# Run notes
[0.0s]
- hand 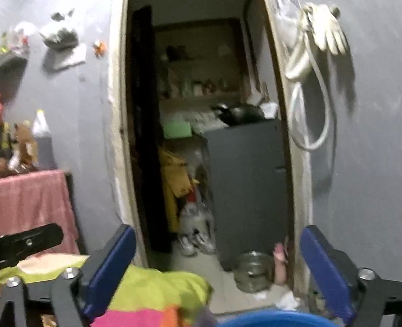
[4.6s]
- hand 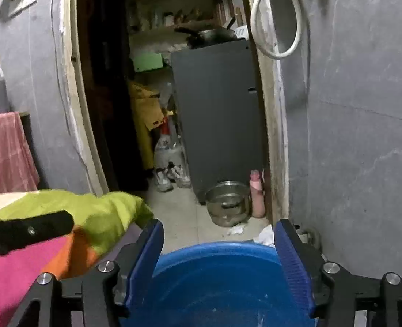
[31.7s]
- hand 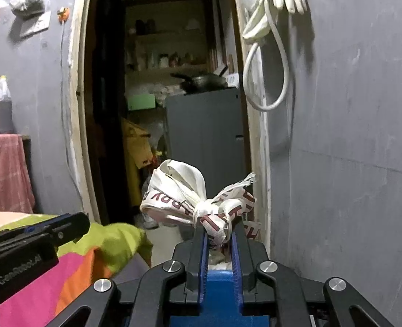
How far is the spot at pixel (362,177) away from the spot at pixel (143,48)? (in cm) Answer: Best guess: 207.0 cm.
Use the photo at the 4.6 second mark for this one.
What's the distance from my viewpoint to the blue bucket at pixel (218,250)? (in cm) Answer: Roughly 33.7 cm.
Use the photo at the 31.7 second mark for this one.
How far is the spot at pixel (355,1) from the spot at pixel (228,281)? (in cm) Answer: About 68.1 cm, straight-line.
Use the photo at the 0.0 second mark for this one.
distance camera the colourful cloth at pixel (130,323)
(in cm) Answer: 26.2 cm or so.
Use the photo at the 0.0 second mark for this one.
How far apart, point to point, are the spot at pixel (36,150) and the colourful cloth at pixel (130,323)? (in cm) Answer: About 69.8 cm apart.
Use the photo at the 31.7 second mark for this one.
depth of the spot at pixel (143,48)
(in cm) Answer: 189.6 cm from the camera.
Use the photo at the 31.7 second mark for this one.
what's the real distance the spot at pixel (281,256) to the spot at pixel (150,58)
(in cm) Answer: That's roughly 192.5 cm.
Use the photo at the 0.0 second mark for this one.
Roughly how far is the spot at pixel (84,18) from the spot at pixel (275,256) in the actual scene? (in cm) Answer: approx 149.8 cm
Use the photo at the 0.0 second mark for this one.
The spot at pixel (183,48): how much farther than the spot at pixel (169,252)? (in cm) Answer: Close to 46.7 cm.
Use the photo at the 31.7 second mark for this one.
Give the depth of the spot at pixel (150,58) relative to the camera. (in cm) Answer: It's about 192.2 cm away.
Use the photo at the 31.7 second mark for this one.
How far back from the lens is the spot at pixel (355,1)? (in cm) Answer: Approximately 33.0 cm.
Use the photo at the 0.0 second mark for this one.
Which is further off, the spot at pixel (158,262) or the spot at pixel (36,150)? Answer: The spot at pixel (158,262), I'd say.
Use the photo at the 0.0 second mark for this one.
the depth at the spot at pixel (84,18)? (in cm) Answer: Somewhere near 78.9 cm.
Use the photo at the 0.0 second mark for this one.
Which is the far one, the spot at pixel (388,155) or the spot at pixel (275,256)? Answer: The spot at pixel (275,256) is the more distant one.
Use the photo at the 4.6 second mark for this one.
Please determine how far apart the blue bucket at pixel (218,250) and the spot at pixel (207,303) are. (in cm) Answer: Best guess: 12.0 cm.
